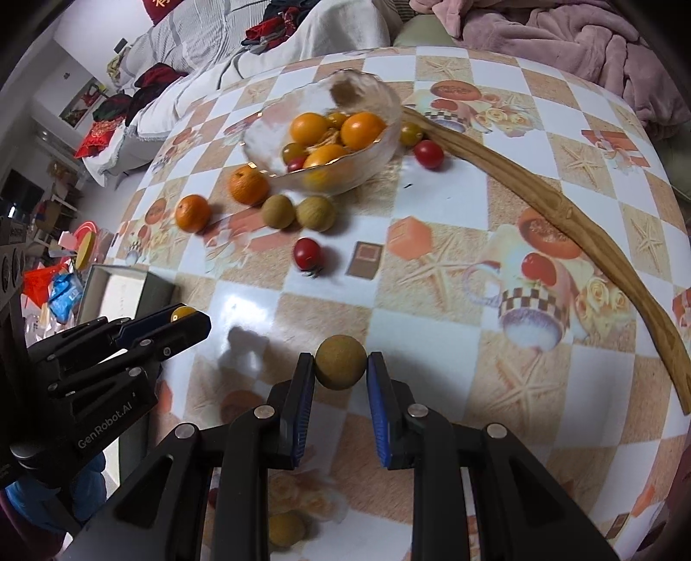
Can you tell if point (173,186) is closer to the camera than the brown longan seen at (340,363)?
no
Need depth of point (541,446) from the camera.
4.0 inches
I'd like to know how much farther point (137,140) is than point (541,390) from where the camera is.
36.3 inches
